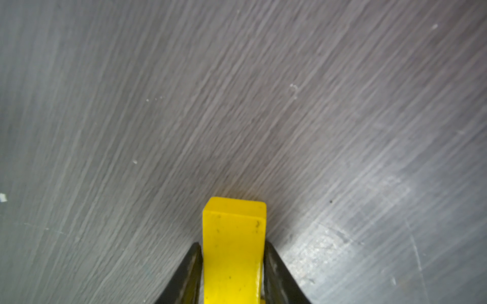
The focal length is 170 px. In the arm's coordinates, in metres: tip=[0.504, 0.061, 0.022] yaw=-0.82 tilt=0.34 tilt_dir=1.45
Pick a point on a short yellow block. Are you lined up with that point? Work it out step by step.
Short yellow block: at (234, 219)
Where the gripper would land: (237, 250)
Error right in the image ≈ 0.000 m
Error up in the image ≈ 0.025 m
Image right, in the arm's axes = (cos(yaw), sin(yaw)) = (cos(-0.82), sin(-0.82)) = (0.682, -0.731)
Image up, in the arm's axes = (-sin(yaw), cos(yaw)) = (0.731, 0.682)
Move = error right · image right + error up · image up = 0.000 · (0.682, -0.731) + 0.025 · (0.731, 0.682) = (0.018, 0.017) m
Goal = tip + move = (0.504, 0.061) + (0.018, 0.017) = (0.522, 0.078) m
Distance to move = √(0.018² + 0.017²) = 0.025 m
Lined up (within 0.02 m)? 0.025 ≥ 0.02, so no
